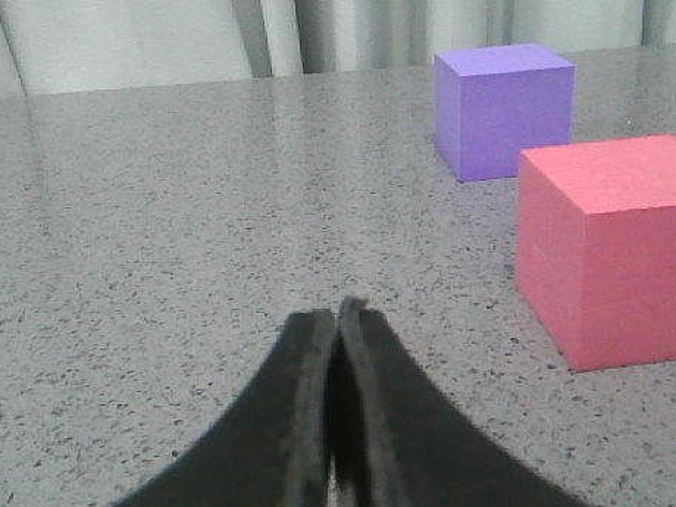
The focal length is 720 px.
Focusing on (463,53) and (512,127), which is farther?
(463,53)

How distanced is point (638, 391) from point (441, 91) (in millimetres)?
230

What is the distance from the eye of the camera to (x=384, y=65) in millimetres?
665

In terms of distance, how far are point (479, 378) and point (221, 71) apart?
0.455m

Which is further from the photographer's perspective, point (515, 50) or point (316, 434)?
point (515, 50)

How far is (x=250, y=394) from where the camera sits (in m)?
0.090

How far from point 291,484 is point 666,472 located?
0.171 meters

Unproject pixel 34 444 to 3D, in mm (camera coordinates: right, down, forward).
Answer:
(-95, 60, 234)

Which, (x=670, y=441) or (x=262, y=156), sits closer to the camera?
(x=670, y=441)

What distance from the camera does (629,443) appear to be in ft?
0.712

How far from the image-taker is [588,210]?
0.221m

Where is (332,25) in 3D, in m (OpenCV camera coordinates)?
(-0.005, -0.207, 0.640)

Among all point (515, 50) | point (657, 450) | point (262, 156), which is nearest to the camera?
point (657, 450)

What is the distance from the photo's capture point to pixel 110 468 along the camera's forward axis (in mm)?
222

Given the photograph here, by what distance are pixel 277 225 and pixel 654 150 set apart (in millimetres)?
178

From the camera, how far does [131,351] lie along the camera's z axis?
0.273 meters

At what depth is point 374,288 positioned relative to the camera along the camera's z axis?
30.2 cm

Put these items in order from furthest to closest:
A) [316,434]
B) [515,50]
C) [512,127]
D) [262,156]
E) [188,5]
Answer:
[188,5] → [262,156] → [515,50] → [512,127] → [316,434]

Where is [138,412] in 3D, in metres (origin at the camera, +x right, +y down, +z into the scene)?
(-0.065, 0.052, 0.243)

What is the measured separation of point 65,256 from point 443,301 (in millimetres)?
181

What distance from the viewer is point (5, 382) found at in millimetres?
262

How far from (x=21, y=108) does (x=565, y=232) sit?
496 mm

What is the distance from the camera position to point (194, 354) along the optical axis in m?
0.269
